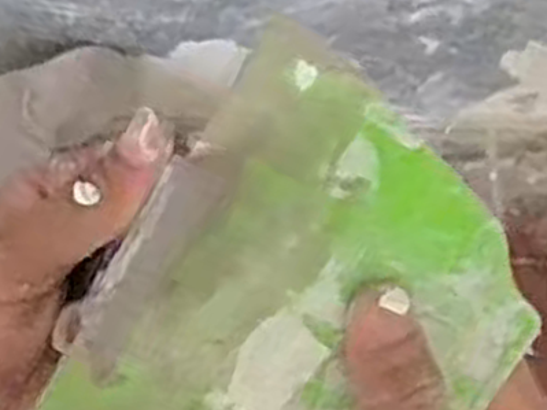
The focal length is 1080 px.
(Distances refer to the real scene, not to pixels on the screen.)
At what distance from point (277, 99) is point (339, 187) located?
27mm

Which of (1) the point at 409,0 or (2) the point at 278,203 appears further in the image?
(1) the point at 409,0

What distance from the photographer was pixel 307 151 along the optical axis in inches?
10.31

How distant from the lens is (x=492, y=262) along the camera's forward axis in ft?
0.921

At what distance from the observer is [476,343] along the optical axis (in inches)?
11.22

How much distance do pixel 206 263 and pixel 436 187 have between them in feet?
0.198

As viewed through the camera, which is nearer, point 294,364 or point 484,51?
point 294,364

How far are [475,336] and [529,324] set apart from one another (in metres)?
0.016

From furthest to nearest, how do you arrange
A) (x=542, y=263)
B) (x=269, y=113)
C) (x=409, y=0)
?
(x=542, y=263) > (x=409, y=0) > (x=269, y=113)

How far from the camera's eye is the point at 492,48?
1.846 ft

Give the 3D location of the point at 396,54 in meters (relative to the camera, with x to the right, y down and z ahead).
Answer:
(0.063, -0.077, 0.563)

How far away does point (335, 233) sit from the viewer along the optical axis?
0.882 feet

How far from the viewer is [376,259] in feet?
0.894

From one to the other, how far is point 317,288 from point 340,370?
0.075 feet

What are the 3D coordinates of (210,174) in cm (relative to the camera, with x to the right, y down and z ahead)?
(-1.5, -0.7, 25.8)

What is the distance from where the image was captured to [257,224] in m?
0.263

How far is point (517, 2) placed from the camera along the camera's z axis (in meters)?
0.524

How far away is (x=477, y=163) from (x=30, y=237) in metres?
0.403

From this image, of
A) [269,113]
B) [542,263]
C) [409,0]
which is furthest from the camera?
[542,263]

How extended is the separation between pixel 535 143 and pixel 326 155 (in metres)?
0.406

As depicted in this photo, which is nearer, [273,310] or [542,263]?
[273,310]

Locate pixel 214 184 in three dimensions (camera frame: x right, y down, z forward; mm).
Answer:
(-14, -5, 258)

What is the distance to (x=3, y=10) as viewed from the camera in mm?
514
